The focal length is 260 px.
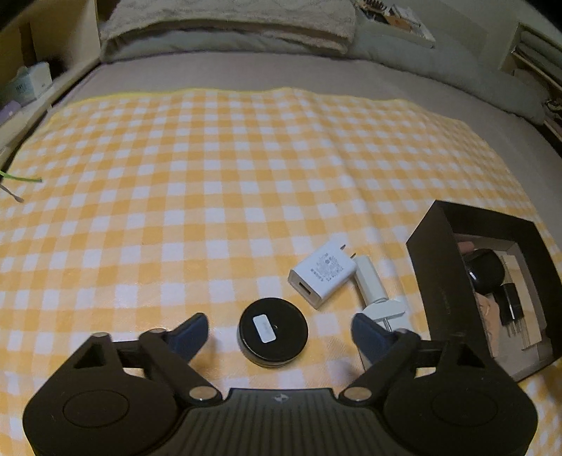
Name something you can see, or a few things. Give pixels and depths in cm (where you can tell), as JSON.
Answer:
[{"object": "white charger", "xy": [321, 277], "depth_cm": 19.7}, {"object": "black round tin", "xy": [273, 333], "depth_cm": 16.9}, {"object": "pillow", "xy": [228, 17]}, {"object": "grey bed", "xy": [245, 74], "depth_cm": 45.7}]

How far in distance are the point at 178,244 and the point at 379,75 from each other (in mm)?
705

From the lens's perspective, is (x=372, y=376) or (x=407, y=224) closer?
(x=372, y=376)

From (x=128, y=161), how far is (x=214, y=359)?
0.24m

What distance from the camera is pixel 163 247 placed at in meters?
0.21

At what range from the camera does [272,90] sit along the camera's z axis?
40.7cm

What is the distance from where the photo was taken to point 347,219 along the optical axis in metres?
0.26

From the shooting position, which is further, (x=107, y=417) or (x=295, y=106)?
(x=295, y=106)

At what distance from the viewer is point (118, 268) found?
0.19 meters

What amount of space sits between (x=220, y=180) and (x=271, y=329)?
169 millimetres

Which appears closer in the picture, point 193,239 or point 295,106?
point 193,239

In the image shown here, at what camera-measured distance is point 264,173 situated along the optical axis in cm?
28.4

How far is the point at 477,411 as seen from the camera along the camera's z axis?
4.1 centimetres

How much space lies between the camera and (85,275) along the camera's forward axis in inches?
6.88

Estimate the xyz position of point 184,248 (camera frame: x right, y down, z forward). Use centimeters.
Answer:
(-8.0, -0.3, 21.0)

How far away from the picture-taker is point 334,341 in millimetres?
191

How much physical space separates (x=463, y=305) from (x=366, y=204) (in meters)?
0.15

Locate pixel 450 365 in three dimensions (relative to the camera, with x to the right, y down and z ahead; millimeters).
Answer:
(53, 35, 64)
